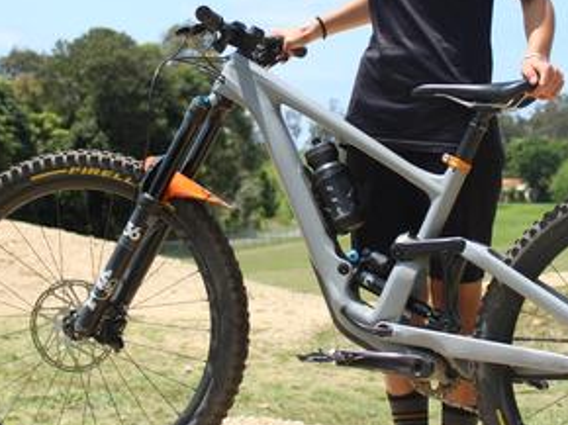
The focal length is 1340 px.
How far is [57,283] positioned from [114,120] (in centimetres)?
5370

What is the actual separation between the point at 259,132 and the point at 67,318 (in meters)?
1.01

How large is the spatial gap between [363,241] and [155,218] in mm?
770

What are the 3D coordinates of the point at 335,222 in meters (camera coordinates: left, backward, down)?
(-0.18, -4.67, 0.03)

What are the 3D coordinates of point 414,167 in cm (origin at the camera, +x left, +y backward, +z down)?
(-44, -455, -15)

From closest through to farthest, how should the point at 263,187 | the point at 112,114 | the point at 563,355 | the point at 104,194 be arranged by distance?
the point at 563,355 < the point at 104,194 < the point at 263,187 < the point at 112,114

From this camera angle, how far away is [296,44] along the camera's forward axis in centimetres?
513

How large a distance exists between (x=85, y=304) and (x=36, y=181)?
50 centimetres

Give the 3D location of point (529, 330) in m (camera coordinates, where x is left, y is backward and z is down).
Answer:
(-0.85, -4.62, 0.40)

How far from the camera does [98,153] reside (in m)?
5.03

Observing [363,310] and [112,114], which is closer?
[363,310]

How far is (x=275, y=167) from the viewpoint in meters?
4.75

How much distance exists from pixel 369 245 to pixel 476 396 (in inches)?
25.4

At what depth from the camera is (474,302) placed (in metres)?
4.82

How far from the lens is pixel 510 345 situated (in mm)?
4483

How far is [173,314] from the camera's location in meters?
17.8

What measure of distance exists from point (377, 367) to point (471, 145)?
0.81 meters

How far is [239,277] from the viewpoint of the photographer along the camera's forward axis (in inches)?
193

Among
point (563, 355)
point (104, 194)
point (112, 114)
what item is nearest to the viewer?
point (563, 355)

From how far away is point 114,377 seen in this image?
35.1 ft

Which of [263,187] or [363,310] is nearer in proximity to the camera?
[363,310]

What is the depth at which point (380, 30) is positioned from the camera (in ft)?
15.9

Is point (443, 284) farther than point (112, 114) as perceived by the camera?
No
